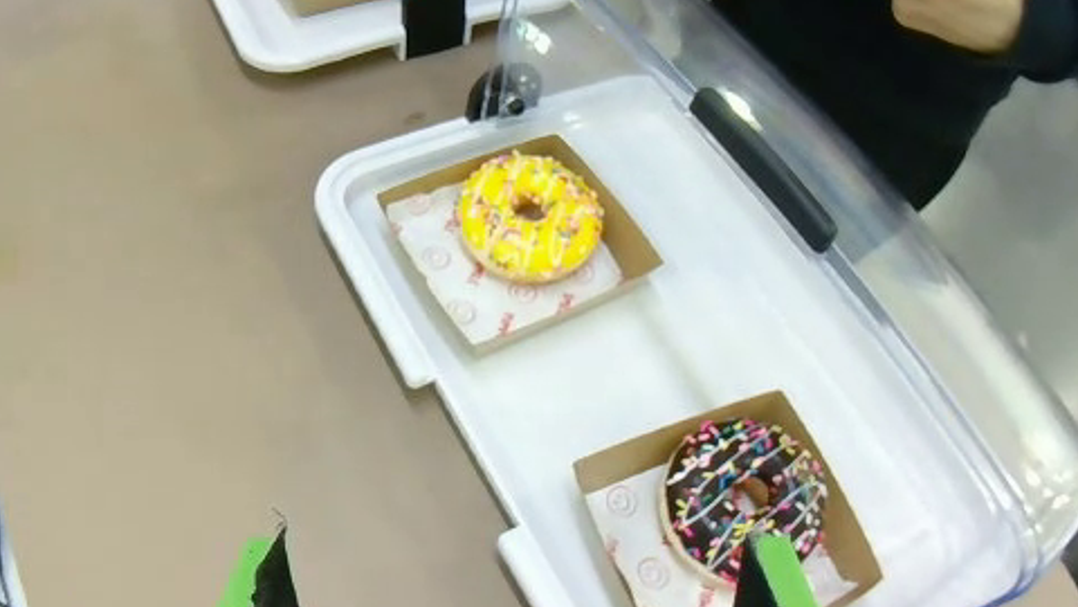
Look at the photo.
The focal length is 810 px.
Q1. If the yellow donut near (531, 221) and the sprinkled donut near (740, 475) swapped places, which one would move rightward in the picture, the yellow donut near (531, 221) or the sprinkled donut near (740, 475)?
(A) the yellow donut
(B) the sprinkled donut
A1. A

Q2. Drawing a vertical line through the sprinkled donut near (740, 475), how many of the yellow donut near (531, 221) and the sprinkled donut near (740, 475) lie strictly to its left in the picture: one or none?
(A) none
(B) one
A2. B

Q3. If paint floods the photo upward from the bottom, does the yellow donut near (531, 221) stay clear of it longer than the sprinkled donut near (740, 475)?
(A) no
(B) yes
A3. B

